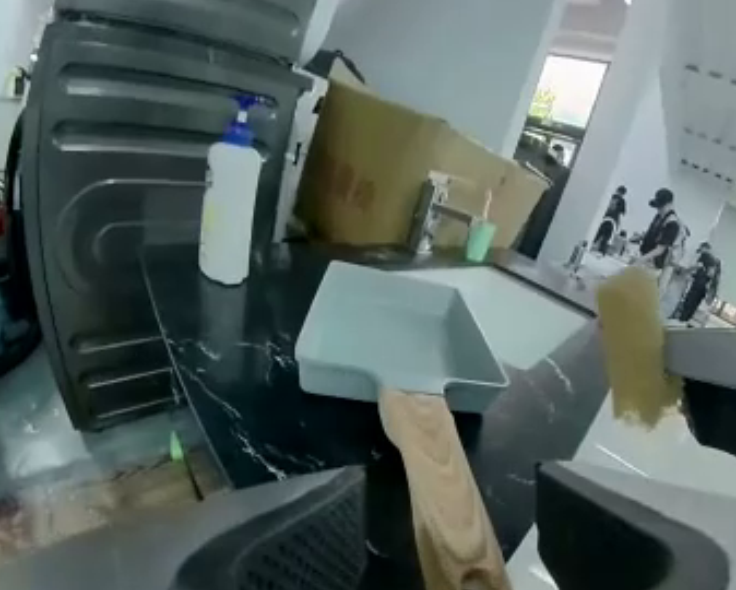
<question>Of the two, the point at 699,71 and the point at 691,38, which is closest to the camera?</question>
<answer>the point at 691,38</answer>
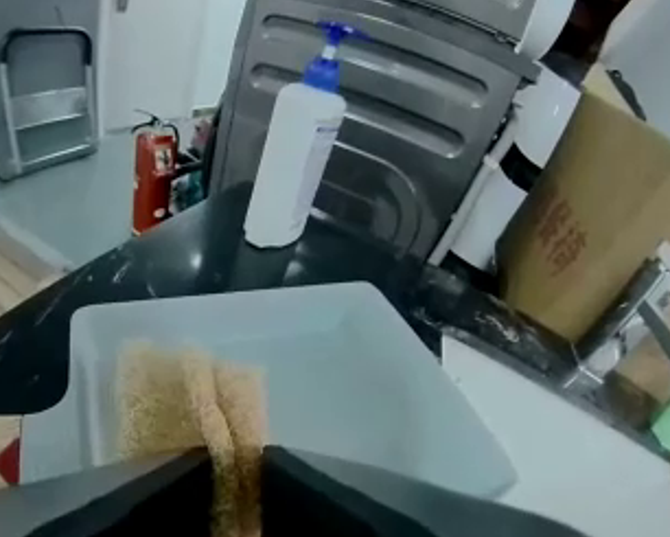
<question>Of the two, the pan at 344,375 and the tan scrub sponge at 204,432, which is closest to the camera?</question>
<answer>the tan scrub sponge</answer>
